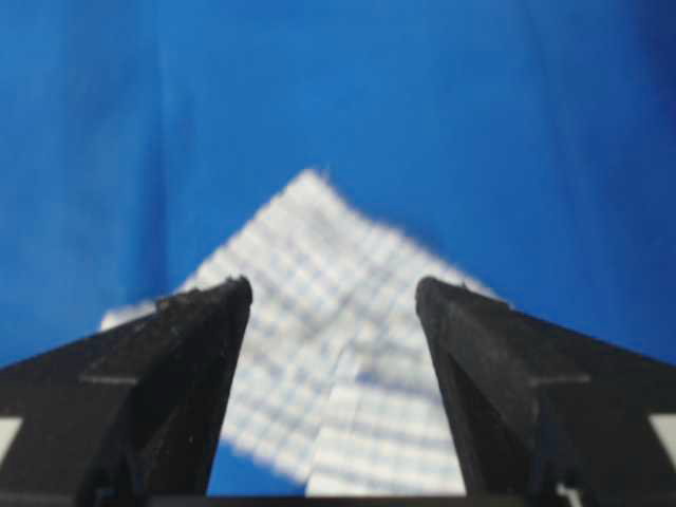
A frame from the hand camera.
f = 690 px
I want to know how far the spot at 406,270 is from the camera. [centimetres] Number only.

43.0

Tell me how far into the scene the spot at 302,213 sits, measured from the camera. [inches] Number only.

17.6

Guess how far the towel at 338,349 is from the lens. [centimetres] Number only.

41.2

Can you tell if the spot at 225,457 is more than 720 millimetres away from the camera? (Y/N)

N

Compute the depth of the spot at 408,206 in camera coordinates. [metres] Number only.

0.444

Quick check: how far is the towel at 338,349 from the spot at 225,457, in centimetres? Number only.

9.0

